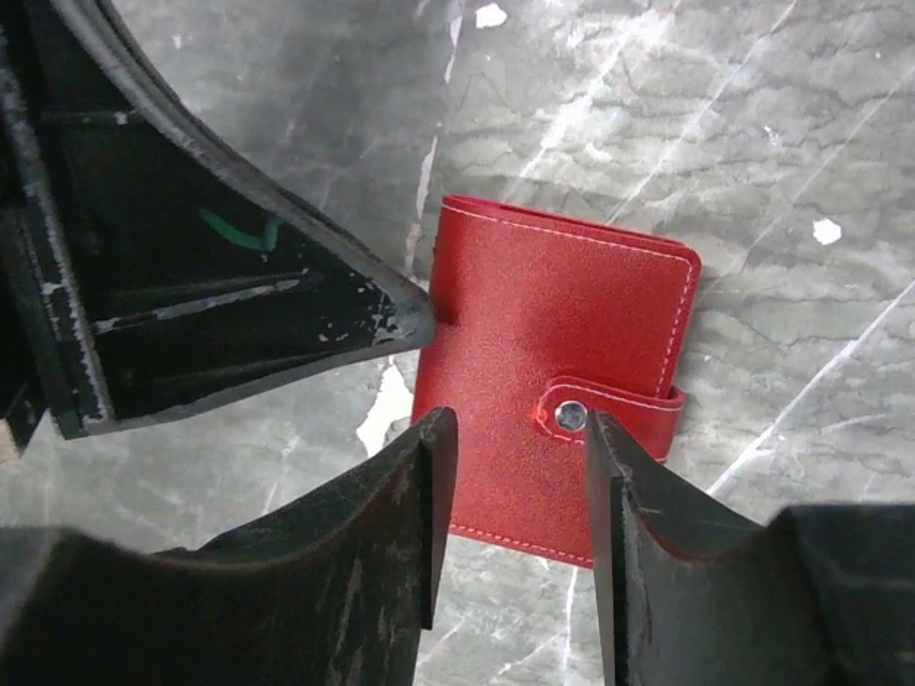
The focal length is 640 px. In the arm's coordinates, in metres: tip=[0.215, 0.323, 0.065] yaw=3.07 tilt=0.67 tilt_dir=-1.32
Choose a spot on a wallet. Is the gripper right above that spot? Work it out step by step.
Wallet: pixel (561, 291)
Spot straight below the gripper: (556, 383)
Error right in the picture ≈ 0.001 m
Error up in the picture ≈ 0.026 m
Picture right, in the arm's axes = (cos(yaw), sin(yaw)) = (cos(3.07), sin(3.07)) = (-0.997, 0.072)
Picture up, in the arm's axes = (-sin(yaw), cos(yaw)) = (-0.072, -0.997)
Move = error right * picture right + error up * picture up = 0.001 * (-0.997, 0.072) + 0.026 * (-0.072, -0.997) = (-0.003, -0.026) m
Target = tip + move = (0.215, 0.323) + (-0.003, -0.026) = (0.212, 0.297) m
Distance to move = sqrt((-0.003)^2 + (-0.026)^2) = 0.026 m
Lined up (within 0.02 m)? 0.026 >= 0.02, so no
